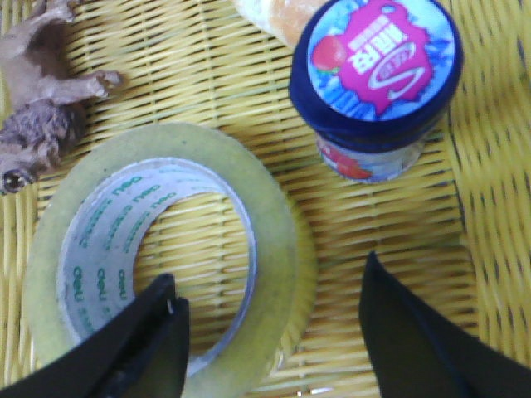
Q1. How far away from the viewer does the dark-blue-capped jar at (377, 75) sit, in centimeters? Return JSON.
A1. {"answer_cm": 11.7}

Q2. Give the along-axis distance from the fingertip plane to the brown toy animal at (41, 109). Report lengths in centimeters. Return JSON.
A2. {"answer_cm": 10.7}

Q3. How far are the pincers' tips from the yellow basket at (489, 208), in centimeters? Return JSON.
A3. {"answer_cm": 10.2}

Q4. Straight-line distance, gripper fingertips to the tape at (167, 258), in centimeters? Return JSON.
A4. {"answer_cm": 10.4}

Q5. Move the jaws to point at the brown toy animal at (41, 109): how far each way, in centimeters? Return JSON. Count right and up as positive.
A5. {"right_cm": -11.4, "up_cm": 3.6}

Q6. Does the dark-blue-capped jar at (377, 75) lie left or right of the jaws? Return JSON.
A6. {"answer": "right"}

